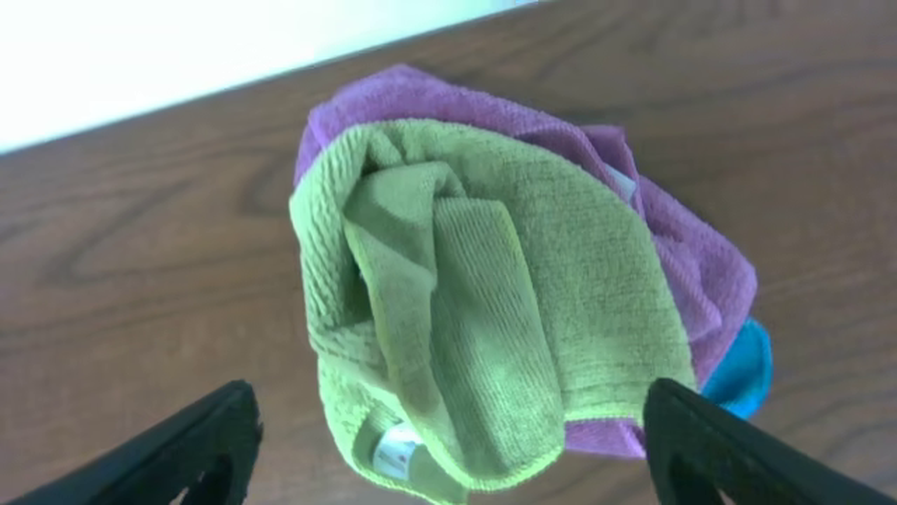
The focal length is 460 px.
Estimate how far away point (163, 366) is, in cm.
27.2
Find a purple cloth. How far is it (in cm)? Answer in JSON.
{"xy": [708, 271], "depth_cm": 20.5}
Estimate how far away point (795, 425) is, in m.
0.226
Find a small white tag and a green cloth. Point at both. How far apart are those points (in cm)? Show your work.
Small white tag: pixel (397, 446), depth ~ 19.0 cm
Green cloth: pixel (496, 331), depth ~ 17.3 cm
Offset across the image ~ 6.5 cm
Depth offset = 19.0 - 17.3 = 1.7 cm
Total distance = sqrt(offset across the image**2 + depth offset**2) = sqrt(6.5**2 + 1.7**2) = 6.7 cm
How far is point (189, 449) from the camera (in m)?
0.075
